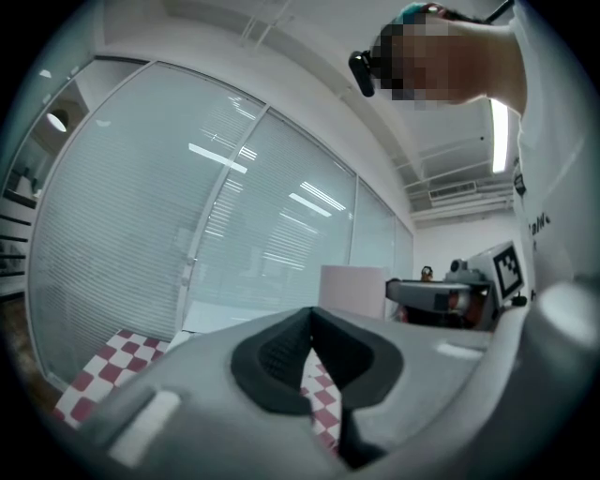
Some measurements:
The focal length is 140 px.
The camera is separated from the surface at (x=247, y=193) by 78.6 centimeters.
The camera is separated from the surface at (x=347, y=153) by 142.6 centimeters.
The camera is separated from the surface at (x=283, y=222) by 91.4 centimeters.
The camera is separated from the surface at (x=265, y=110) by 86.8 centimeters.
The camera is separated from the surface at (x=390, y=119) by 149.3 centimeters.
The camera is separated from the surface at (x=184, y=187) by 57.8 centimeters.
